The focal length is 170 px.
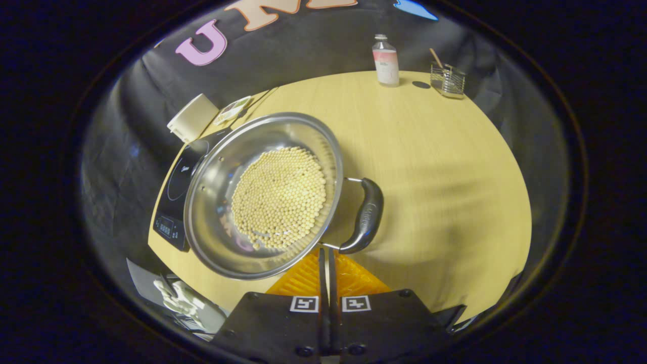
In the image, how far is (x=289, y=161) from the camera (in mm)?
266

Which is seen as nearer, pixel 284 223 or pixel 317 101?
pixel 284 223

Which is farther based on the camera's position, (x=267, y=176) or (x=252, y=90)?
(x=252, y=90)

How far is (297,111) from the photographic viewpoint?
37.0 centimetres

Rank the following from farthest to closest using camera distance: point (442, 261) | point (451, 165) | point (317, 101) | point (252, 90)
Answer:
point (252, 90), point (317, 101), point (451, 165), point (442, 261)

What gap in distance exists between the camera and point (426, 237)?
0.556ft

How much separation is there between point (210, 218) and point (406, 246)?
12.54 inches

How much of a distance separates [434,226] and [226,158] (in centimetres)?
36.9

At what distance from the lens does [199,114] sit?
18.91 inches

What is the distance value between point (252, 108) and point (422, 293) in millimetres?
686

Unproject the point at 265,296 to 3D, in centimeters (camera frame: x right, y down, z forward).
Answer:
(-3.2, 6.7, 6.3)

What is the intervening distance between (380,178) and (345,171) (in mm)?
55

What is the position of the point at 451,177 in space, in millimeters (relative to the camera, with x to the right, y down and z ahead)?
(195, -15, 194)

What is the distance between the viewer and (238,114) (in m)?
0.437

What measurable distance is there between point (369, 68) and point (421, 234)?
59.8 centimetres

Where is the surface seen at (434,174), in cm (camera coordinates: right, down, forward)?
(16.8, -2.0, 20.5)

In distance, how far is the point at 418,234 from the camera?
0.175 metres

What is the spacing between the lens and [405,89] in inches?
12.60

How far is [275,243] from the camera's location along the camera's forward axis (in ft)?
0.690

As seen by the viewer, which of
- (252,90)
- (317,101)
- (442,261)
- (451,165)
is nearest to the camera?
(442,261)

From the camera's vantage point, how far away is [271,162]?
0.276 meters
